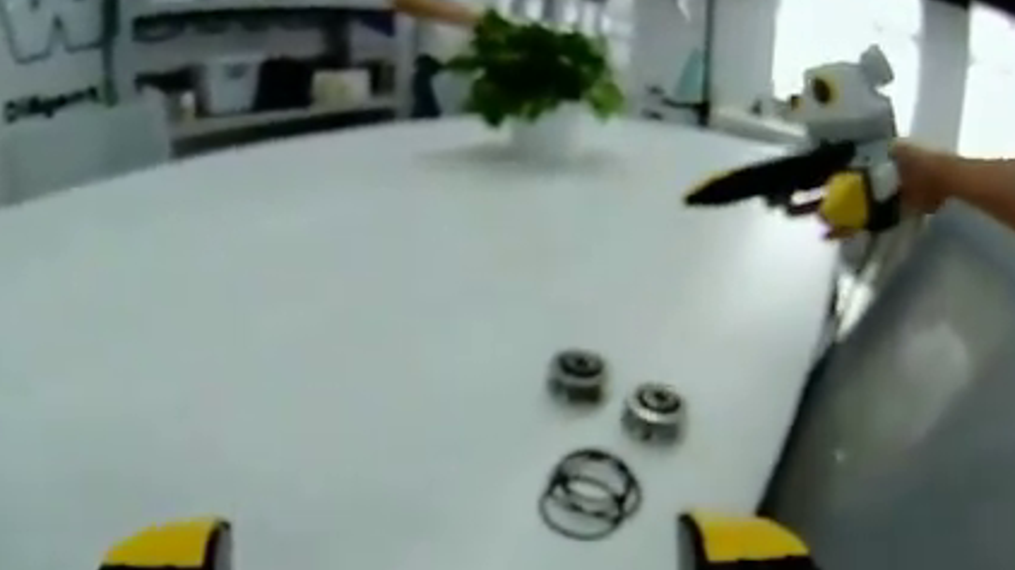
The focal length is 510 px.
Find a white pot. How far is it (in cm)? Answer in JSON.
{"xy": [551, 138], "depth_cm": 95.5}
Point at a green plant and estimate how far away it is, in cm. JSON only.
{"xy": [530, 68], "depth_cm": 87.7}
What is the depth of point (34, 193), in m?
0.923
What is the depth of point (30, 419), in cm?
26.9
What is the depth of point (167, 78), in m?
2.228
